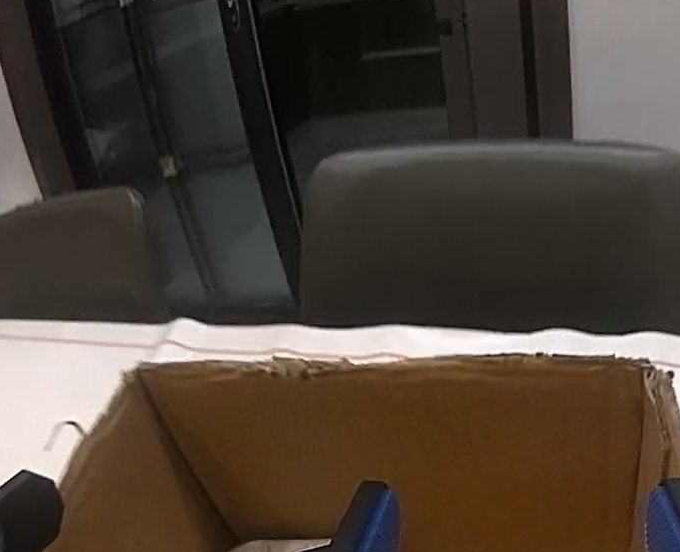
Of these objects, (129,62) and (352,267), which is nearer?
(352,267)

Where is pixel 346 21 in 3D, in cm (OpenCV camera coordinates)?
(-3.4, -135.7, 315.2)

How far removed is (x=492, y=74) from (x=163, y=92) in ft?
2.879

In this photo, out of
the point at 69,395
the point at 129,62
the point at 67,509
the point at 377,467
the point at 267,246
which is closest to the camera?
the point at 67,509

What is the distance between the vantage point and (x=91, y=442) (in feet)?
0.799

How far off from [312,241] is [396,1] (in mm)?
2791

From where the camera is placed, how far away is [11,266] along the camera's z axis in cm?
74.2

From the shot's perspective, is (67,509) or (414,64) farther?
(414,64)

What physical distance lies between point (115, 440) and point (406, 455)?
0.131 meters

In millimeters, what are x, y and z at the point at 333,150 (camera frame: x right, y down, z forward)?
(-46, -613, 3016)

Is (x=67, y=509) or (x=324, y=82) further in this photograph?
(x=324, y=82)

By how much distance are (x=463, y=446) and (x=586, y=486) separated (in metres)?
0.058

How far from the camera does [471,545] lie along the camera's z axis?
0.283 metres

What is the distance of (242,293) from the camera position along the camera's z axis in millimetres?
1936

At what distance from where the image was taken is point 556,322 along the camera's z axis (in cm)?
50.7

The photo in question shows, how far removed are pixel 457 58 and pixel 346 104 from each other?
2.007 m

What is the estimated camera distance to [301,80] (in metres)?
3.379

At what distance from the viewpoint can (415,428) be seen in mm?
247

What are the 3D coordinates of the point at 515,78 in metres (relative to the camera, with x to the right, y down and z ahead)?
(0.371, -0.447, 1.299)

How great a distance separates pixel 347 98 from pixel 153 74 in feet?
6.250

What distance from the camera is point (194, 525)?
301mm

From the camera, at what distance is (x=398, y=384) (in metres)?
0.238

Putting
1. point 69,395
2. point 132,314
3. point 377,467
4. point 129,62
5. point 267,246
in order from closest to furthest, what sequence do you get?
point 377,467 → point 69,395 → point 132,314 → point 129,62 → point 267,246
